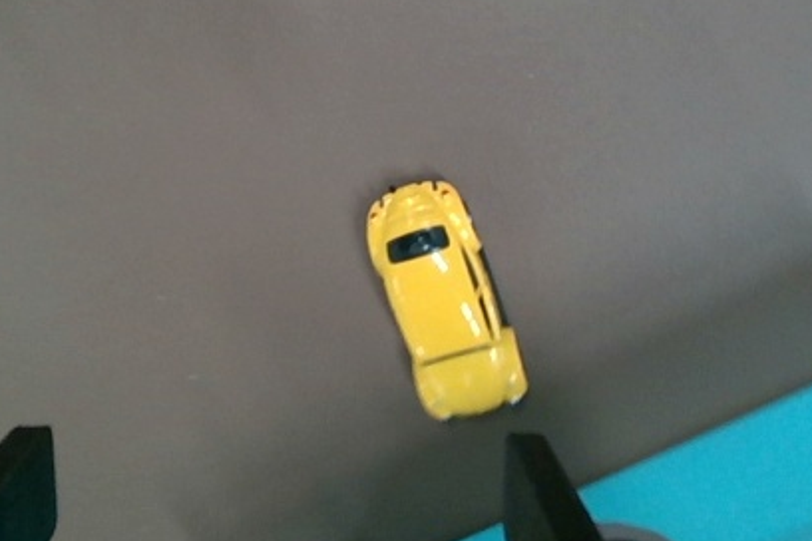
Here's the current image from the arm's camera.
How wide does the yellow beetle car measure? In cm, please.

4.2 cm

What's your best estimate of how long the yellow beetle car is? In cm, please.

10.3 cm

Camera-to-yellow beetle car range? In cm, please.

31.3 cm

